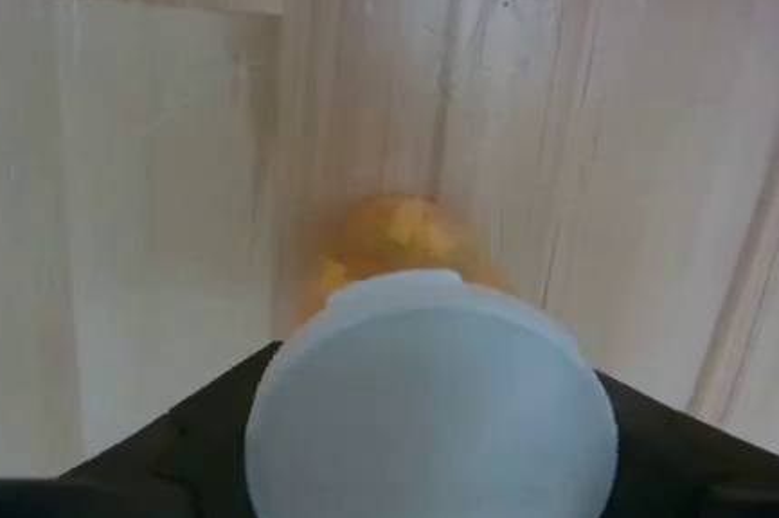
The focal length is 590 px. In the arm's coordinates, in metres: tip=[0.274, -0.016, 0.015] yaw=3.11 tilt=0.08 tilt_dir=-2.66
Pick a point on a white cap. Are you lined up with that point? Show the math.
White cap: at (432, 419)
Where the gripper would land: (403, 361)
Offset right in the picture: about -0.002 m
Offset up in the picture: about 0.013 m, ignoring height (the point only appears below the landing spot because of the viewpoint)
Picture right, in the arm's axes = (cos(yaw), sin(yaw)) = (cos(3.11), sin(3.11)) = (-1.000, 0.032)
Picture up, in the arm's axes = (-sin(yaw), cos(yaw)) = (-0.032, -1.000)
Move = offset right * picture right + offset up * picture up = -0.002 * (-1.000, 0.032) + 0.013 * (-0.032, -1.000) = (0.002, -0.013) m
New position = tip + move = (0.274, -0.016) + (0.002, -0.013) = (0.276, -0.029) m
Distance to move = sqrt(0.002^2 + (-0.013)^2) = 0.013 m
Lined up (within 0.02 m)? 0.013 < 0.02, so yes
